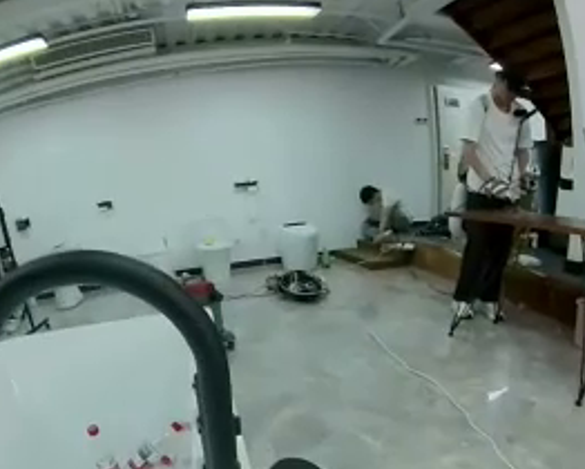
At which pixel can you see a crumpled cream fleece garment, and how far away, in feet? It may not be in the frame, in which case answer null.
null

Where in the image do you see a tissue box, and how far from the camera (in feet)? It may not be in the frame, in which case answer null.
null

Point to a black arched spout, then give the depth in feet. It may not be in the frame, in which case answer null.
x=206, y=347, 0.7 ft

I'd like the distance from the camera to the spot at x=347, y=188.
About 16.4 ft.

